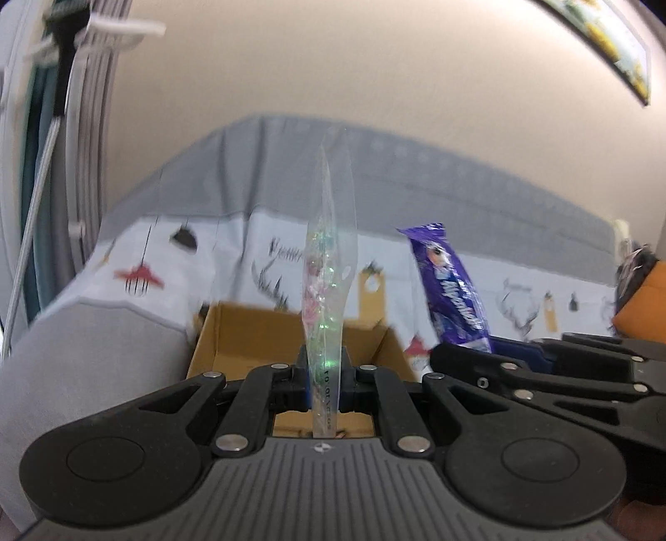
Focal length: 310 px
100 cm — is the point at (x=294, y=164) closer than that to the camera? yes
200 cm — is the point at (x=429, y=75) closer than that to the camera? yes
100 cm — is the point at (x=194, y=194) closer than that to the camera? yes
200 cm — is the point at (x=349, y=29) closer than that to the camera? yes
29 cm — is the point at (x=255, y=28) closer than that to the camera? no
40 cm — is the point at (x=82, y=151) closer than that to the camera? no
